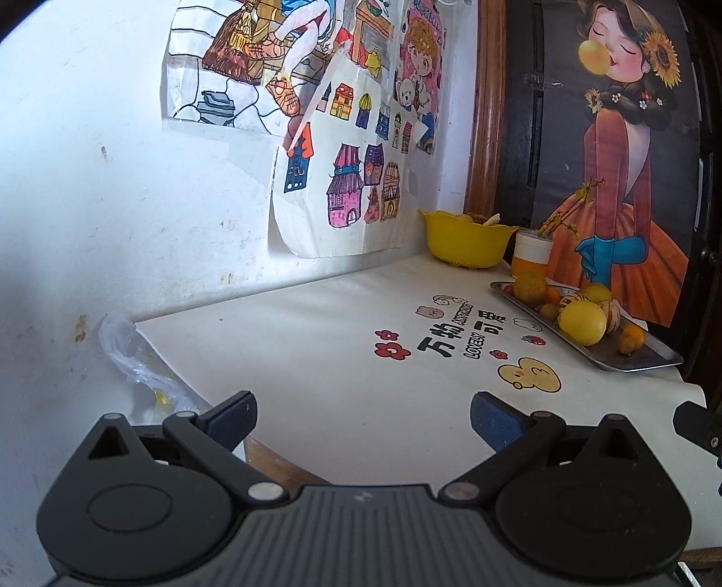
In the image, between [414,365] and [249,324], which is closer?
[249,324]

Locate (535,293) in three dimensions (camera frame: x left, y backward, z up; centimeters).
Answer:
(-24.6, -43.5, 2.8)

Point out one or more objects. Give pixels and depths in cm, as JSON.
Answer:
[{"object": "white printed tablecloth", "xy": [343, 361], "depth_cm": 24.8}]

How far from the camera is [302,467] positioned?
0.148 m

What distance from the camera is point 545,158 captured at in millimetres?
825

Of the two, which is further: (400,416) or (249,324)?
(249,324)

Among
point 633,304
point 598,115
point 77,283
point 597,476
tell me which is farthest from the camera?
point 633,304

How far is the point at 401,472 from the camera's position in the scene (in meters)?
0.155

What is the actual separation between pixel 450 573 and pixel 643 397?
32.6cm

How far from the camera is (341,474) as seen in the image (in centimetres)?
14.9

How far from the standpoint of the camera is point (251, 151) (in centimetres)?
27.2

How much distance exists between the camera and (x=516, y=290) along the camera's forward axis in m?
0.457

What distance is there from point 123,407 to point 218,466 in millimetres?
218

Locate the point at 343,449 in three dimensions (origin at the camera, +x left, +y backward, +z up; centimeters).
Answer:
(1.0, -16.6, -7.1)

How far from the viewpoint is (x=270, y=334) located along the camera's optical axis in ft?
0.798

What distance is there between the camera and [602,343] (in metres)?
0.350

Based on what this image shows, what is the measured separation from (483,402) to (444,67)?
0.813m

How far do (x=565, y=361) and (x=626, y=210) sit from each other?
83.5 cm
